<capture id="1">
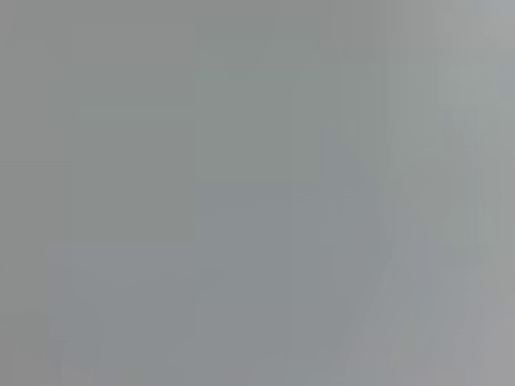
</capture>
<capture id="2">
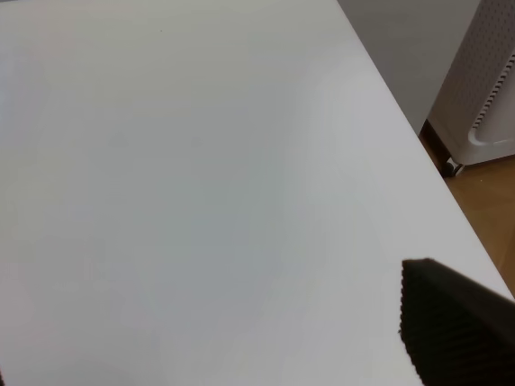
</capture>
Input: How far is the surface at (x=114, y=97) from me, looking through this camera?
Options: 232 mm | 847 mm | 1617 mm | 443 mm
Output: 443 mm
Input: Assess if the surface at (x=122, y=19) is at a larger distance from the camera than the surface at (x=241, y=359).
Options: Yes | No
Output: Yes
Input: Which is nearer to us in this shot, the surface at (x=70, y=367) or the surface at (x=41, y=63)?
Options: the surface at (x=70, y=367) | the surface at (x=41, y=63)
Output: the surface at (x=70, y=367)
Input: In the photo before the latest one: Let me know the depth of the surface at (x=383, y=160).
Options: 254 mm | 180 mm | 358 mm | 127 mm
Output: 358 mm
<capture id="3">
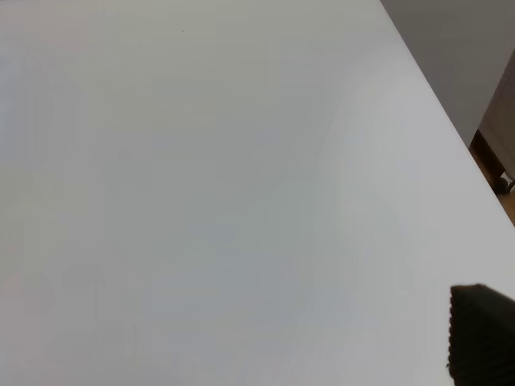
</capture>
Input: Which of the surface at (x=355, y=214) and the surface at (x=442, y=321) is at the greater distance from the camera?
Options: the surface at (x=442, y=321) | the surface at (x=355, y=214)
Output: the surface at (x=355, y=214)
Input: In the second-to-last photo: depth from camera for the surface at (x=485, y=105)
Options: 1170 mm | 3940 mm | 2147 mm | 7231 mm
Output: 1170 mm
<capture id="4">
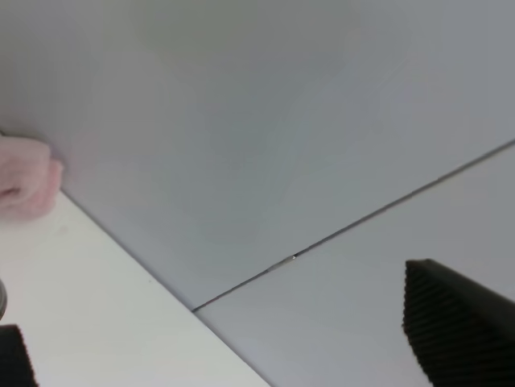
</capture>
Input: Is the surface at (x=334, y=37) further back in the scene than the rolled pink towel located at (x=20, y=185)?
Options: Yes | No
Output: No
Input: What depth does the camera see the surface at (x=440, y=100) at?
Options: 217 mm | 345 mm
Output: 345 mm
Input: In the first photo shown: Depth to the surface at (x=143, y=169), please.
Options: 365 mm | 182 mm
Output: 365 mm
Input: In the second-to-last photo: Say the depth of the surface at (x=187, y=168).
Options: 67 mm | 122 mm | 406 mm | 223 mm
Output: 406 mm
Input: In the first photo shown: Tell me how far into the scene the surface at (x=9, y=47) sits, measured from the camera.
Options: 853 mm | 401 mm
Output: 401 mm
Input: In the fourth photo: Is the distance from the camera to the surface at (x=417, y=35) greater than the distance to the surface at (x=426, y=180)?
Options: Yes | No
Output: No
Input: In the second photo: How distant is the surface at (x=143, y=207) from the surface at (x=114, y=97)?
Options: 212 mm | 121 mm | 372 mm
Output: 121 mm
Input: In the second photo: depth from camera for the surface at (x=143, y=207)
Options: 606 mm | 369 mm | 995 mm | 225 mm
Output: 369 mm
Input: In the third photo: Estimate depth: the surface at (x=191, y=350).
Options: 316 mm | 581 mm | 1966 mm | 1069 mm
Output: 316 mm
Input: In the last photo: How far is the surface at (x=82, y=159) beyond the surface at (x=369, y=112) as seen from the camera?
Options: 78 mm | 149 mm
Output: 149 mm
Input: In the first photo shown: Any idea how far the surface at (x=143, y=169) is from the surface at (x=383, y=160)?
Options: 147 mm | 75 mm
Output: 75 mm
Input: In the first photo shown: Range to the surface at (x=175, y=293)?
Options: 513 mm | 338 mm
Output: 338 mm
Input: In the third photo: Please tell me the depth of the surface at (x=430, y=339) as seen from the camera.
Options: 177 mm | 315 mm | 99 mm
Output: 315 mm
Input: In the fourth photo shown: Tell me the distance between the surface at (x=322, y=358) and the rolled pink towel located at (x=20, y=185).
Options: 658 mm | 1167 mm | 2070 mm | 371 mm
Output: 371 mm
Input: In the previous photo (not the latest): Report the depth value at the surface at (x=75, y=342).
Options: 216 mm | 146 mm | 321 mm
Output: 321 mm
